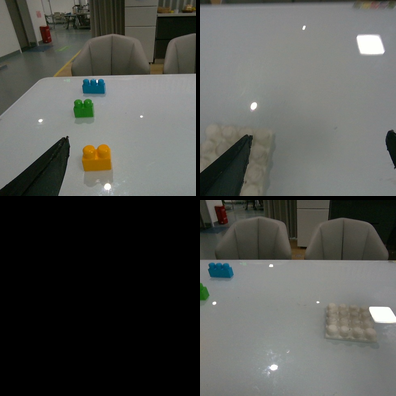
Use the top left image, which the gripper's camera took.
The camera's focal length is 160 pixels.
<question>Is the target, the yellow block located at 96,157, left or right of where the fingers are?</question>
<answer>left</answer>
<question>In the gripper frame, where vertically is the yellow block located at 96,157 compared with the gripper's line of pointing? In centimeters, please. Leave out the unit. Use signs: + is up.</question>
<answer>-21.6</answer>
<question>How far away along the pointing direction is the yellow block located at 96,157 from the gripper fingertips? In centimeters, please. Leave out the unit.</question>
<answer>17.0</answer>
